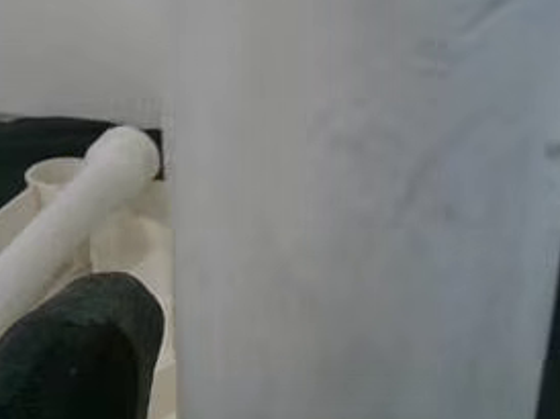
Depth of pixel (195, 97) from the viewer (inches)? 2.8
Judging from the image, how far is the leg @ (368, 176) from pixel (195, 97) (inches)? 0.7
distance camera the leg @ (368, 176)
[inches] 2.6
